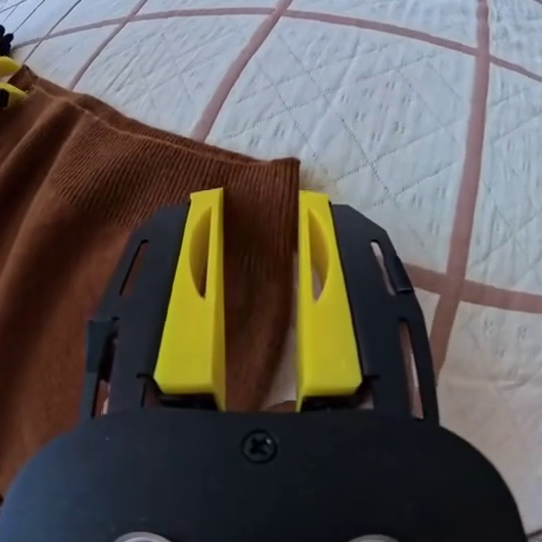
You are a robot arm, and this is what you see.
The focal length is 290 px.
Where along the depth axis is point (371,439), counting from the camera (centimetres)?
Approximately 5.0 cm

Where along the depth axis is point (469,297), counting from the camera (centimetres)?
Approximately 12.4 cm

Where along the depth axis is point (331,51), counting from the camera (centimetres)?
Approximately 15.1 cm

